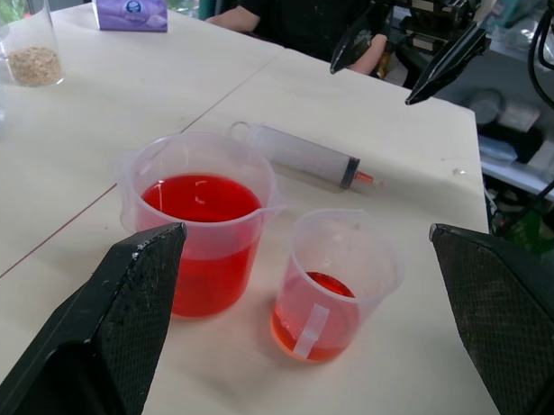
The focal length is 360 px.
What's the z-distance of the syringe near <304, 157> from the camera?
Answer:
16.0in.
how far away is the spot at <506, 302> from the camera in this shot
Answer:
2.7in.
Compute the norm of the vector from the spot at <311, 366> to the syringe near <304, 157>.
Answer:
9.3in.
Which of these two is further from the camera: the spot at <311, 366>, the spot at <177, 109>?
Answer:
The spot at <177, 109>.
